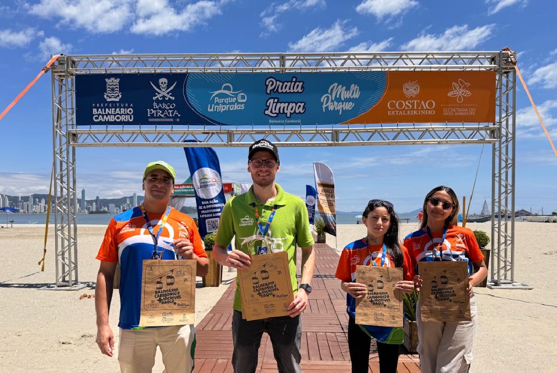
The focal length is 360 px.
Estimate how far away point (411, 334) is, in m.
3.994
